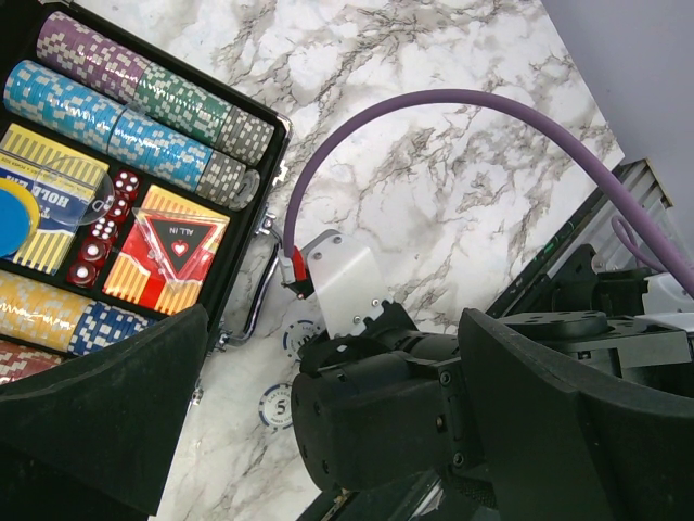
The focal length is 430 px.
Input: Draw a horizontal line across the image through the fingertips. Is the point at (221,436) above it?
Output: No.
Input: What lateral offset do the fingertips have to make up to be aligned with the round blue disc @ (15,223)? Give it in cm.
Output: Left by 22.1 centimeters.
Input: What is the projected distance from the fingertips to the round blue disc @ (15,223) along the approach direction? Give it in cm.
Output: 12.4 centimeters.
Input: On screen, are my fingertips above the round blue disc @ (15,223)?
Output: No.
